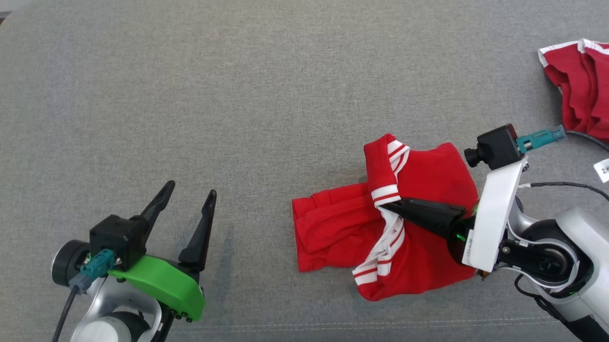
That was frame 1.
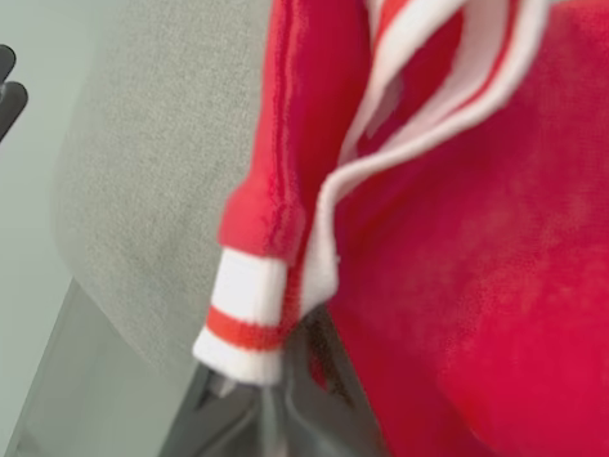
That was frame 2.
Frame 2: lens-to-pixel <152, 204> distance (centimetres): 43.6
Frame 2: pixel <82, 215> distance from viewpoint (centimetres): 53.1
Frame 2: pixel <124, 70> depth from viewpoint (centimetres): 53.5
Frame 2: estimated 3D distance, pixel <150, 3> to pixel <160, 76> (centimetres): 9.5
